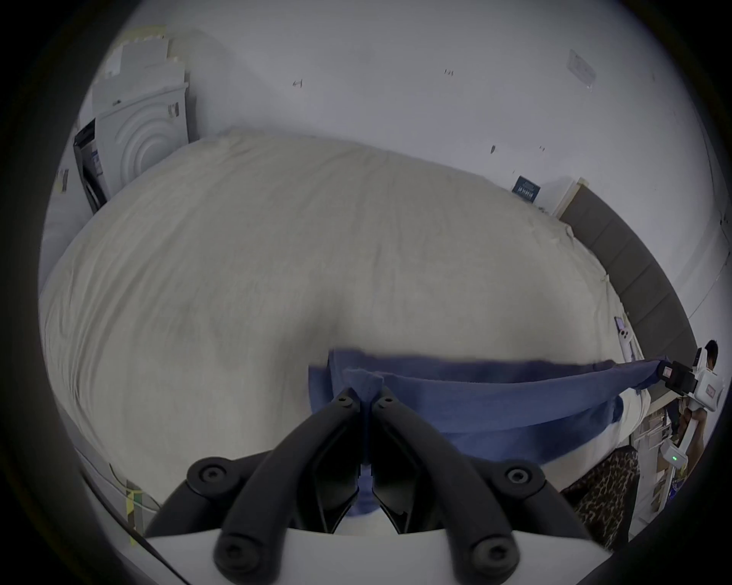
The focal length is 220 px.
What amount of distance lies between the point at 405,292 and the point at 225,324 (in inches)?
9.38

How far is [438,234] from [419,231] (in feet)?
0.141

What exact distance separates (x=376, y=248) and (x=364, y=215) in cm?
9.5

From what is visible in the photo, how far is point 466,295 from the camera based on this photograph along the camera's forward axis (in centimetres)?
32.3

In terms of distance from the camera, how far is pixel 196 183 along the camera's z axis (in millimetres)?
387

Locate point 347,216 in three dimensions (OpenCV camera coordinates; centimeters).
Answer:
(-3.6, -14.2, 38.2)

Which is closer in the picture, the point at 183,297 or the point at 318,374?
the point at 318,374

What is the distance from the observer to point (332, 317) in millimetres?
251

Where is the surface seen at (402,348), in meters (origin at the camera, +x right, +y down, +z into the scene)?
(0.042, 0.065, 0.246)

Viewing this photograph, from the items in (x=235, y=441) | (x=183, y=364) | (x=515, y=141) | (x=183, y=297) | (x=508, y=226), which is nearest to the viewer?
(x=235, y=441)

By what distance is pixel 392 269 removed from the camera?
32.1 centimetres

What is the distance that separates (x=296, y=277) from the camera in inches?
10.87

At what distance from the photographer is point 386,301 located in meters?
0.283

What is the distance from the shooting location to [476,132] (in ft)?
2.495

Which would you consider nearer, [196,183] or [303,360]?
[303,360]

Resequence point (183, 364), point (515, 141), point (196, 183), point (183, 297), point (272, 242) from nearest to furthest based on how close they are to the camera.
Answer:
point (183, 364), point (183, 297), point (272, 242), point (196, 183), point (515, 141)

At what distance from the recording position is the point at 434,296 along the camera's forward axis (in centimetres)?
30.6

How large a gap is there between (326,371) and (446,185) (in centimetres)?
69.4

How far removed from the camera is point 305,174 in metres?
0.475

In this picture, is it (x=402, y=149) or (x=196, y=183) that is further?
(x=402, y=149)

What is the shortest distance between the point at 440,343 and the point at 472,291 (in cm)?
12.9

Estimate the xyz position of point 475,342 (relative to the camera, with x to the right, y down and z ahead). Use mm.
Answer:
(151, 69, 272)

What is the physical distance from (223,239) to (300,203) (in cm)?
16.4
